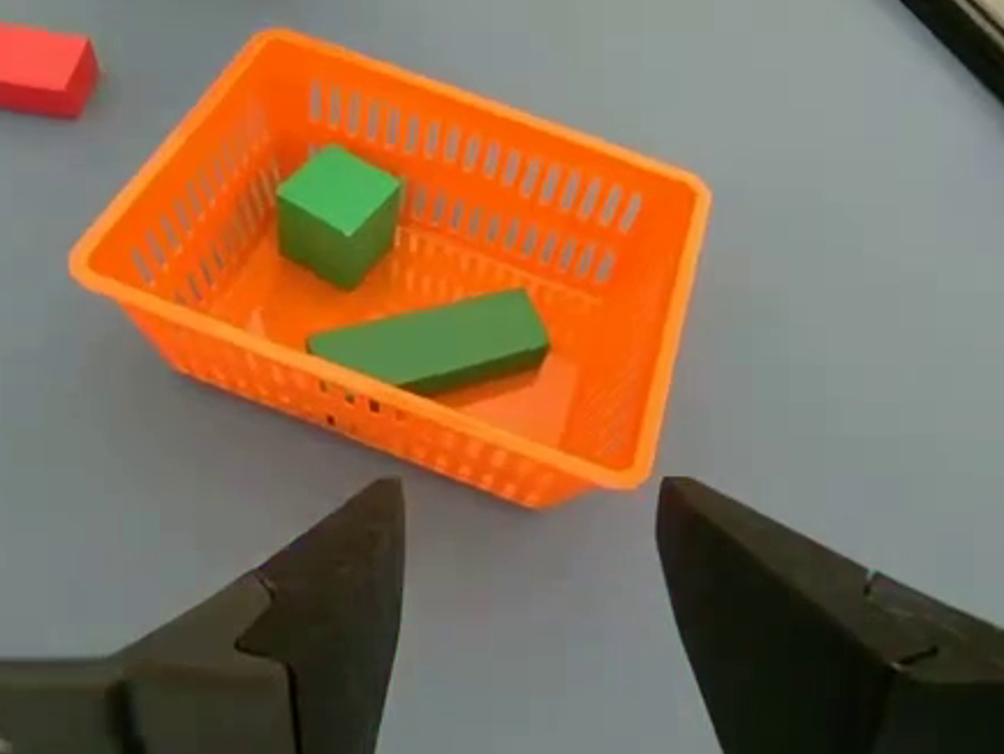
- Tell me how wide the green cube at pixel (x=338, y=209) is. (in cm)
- Approx. 4.1 cm.
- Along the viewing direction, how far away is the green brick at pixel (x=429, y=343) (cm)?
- Approx. 22.5 cm.
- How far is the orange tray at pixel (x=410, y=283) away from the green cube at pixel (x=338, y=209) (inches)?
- Approx. 1.5 in.
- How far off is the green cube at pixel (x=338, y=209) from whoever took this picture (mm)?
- Approx. 230 mm.
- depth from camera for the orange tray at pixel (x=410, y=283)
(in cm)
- Approx. 25.6 cm.
